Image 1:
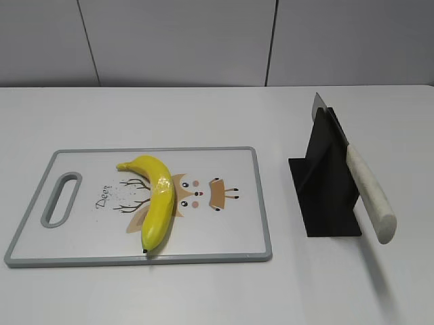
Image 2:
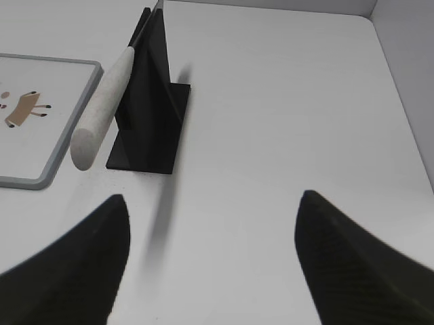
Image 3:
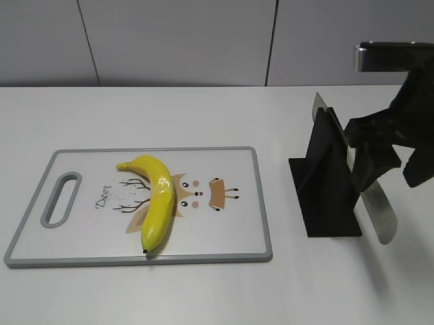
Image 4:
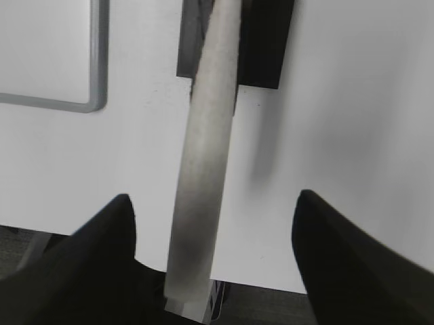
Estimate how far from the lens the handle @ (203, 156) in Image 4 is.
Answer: about 12.4 cm
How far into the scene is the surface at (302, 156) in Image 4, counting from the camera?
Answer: about 27.1 cm
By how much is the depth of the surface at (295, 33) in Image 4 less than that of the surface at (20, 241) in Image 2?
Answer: 9.4 cm
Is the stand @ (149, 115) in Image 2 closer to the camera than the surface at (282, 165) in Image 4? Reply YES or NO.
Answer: NO
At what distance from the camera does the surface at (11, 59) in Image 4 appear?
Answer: about 25.9 cm
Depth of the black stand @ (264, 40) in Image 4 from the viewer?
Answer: about 24.1 cm
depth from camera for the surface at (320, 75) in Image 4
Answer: about 24.9 cm
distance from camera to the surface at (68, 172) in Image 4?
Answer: about 29.2 cm
